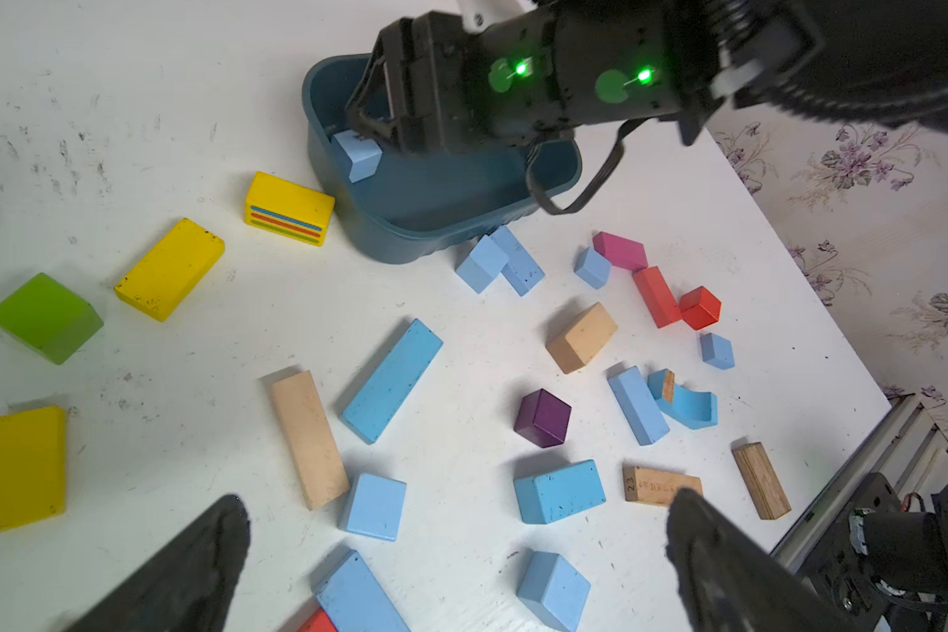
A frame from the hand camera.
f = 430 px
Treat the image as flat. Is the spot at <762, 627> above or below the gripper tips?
below

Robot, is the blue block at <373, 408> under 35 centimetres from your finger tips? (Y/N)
Y

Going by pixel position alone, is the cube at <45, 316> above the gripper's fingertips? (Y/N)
Y

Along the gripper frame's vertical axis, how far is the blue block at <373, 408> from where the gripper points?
down 118 millimetres

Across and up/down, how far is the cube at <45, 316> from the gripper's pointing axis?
left 217 millimetres / down 32 millimetres

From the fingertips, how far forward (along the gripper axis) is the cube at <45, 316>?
approximately 126 millimetres

